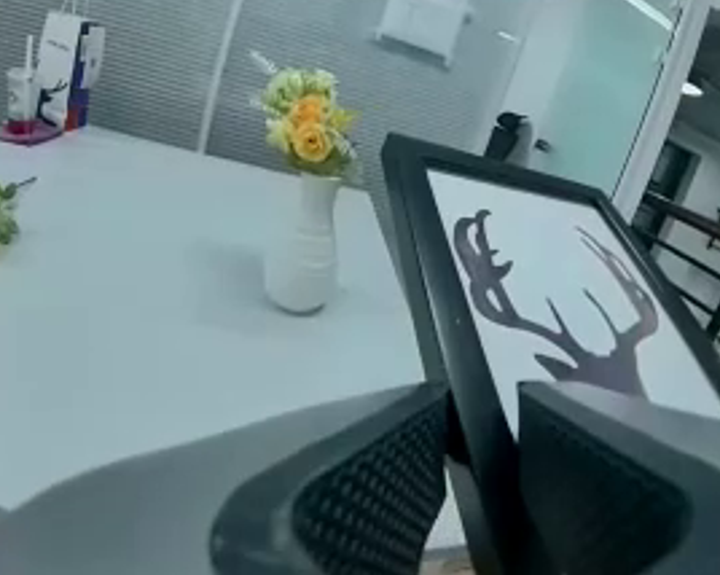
Which is farther away in this picture, point (143, 294) or point (366, 189)?
Point (366, 189)

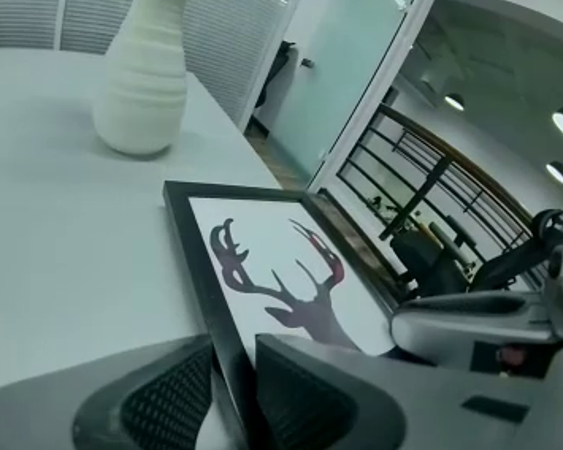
Which is farther away in this picture, point (124, 54) or point (432, 183)?
Point (432, 183)

